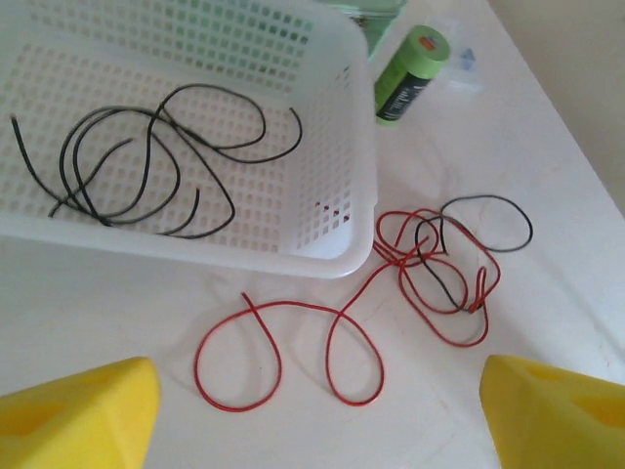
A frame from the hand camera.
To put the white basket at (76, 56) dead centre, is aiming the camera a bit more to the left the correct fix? yes
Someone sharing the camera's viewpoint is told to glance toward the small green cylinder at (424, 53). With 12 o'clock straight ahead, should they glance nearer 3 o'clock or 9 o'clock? 3 o'clock
